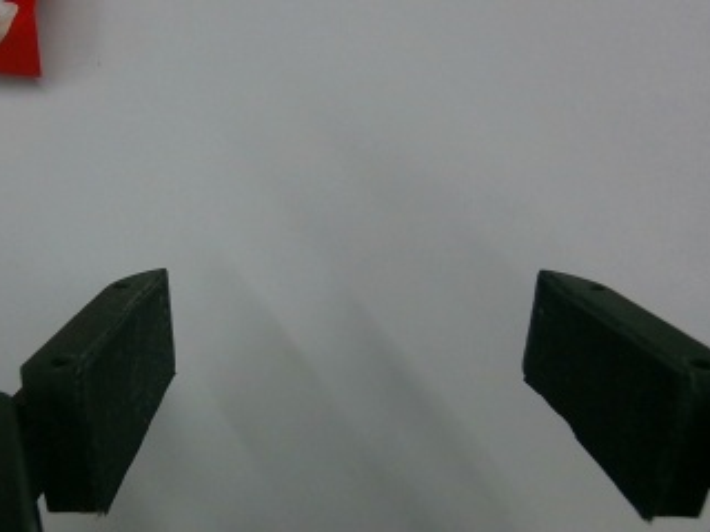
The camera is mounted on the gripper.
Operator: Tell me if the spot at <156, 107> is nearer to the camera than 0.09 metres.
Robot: nope
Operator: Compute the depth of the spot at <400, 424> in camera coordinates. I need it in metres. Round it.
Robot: 0.13 metres
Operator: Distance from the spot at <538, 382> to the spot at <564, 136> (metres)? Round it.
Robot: 0.13 metres
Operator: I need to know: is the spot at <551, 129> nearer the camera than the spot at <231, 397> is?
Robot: nope
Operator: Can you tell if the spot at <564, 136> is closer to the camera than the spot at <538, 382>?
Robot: nope
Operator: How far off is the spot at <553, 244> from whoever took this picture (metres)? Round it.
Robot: 0.17 metres
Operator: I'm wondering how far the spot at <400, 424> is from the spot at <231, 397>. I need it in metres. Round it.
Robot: 0.05 metres
